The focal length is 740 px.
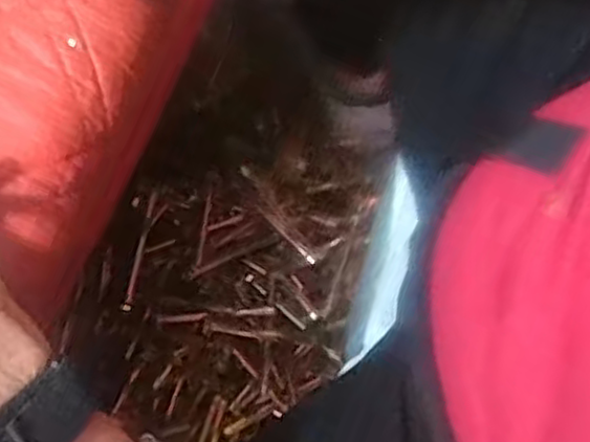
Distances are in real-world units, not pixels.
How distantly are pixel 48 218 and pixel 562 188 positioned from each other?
0.802 feet

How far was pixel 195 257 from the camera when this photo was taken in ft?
2.230

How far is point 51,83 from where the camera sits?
37.7cm

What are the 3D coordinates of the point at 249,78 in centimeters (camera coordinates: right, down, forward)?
(-5.0, -15.6, 79.7)

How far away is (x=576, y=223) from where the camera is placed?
0.322m

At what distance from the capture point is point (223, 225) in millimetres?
693

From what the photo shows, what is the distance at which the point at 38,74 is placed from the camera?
37.6 centimetres

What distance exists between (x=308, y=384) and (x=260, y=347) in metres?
0.062

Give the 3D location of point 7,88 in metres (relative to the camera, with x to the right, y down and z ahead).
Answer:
(-0.153, -0.070, 0.371)

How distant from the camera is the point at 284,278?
27.38 inches

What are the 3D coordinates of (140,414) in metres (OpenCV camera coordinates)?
(-0.142, 0.175, 0.677)

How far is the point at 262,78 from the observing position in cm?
79.7

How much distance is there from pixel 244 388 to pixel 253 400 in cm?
1.4

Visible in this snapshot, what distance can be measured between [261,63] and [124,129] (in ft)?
1.329

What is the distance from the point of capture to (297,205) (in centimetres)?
73.8

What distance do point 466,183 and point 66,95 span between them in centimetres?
21.8

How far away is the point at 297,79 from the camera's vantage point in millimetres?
798
